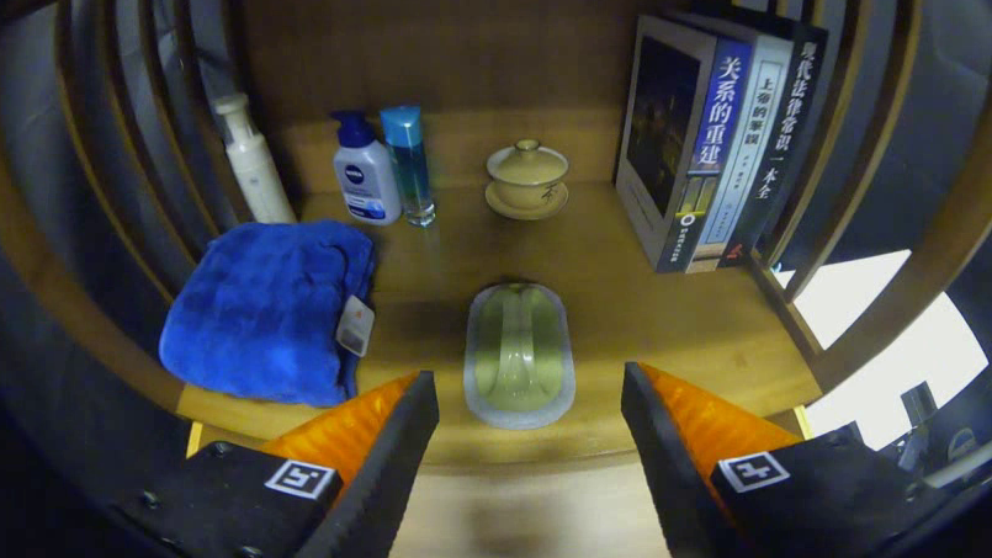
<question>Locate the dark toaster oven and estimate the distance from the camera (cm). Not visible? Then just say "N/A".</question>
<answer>N/A</answer>
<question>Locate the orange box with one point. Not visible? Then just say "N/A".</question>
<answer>N/A</answer>
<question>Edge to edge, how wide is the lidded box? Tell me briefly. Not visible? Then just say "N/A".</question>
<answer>Close to 7.5 cm.</answer>
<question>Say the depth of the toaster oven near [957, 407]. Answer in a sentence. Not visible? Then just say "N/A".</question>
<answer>N/A</answer>
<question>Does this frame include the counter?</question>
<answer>Yep</answer>
